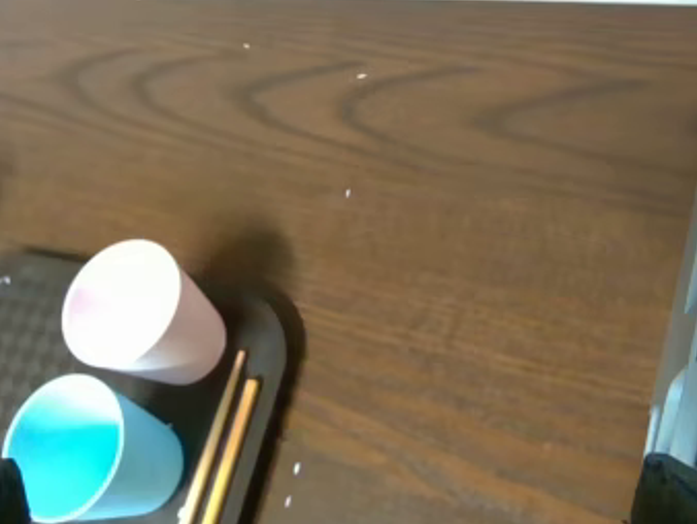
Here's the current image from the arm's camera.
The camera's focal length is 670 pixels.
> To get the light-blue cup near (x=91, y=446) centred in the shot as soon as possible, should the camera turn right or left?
left
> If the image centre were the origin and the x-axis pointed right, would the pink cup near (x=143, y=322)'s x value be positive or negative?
negative
